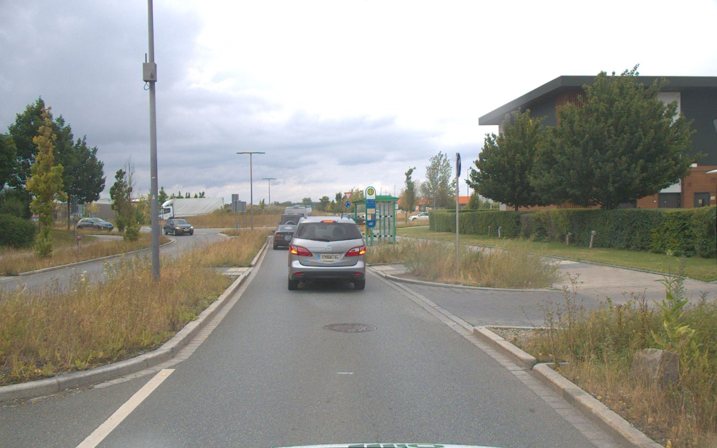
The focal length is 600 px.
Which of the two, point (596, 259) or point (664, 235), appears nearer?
point (596, 259)

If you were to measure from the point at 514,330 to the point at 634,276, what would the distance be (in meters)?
6.81

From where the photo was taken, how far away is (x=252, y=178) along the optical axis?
5467 cm

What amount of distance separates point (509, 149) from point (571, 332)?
2647 centimetres

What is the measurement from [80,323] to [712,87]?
41.8 m

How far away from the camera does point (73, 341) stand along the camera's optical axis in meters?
6.41

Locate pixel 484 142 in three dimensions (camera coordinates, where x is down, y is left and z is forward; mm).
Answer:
(-4235, -6817, 34189)

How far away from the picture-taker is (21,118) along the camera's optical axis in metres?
41.9

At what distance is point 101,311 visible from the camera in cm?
789

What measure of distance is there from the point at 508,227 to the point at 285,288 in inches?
837

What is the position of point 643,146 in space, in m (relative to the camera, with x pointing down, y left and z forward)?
(-2.47, -9.82, 21.24)

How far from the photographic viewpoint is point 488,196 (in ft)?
111

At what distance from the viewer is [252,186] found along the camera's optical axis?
5463 centimetres

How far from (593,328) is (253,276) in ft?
38.6

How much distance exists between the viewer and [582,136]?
2180 centimetres

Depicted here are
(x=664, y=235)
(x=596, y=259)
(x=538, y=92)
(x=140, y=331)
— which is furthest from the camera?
(x=538, y=92)

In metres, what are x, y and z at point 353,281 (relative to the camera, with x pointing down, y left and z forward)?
(1.28, 0.24, 13.23)

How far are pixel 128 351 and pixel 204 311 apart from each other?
10.4 feet

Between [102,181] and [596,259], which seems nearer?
[596,259]

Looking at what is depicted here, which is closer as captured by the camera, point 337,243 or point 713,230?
point 337,243

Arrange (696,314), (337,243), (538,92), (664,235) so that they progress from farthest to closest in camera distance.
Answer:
(538,92) > (664,235) > (337,243) > (696,314)

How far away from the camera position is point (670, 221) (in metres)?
19.1

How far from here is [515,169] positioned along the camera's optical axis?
31.8 metres
